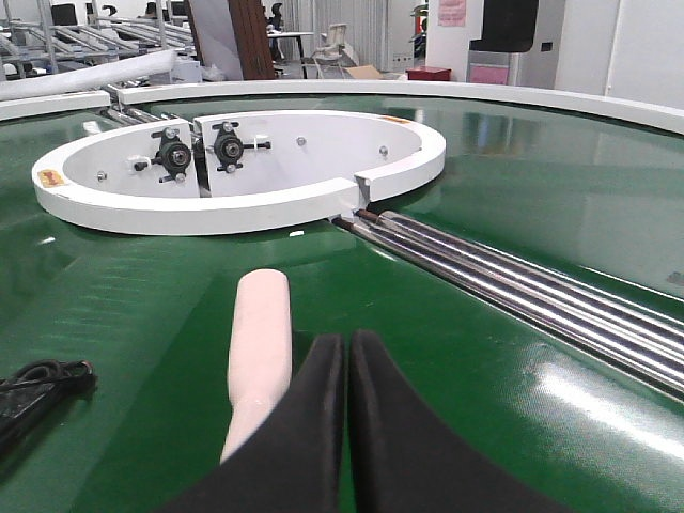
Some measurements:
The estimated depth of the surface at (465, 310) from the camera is 0.461 m.
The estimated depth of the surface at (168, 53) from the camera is 1.858 m.
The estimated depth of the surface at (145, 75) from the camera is 1.854 m.
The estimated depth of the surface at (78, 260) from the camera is 0.566 m.
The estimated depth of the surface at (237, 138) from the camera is 1.096 m.
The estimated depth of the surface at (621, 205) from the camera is 0.692 m.
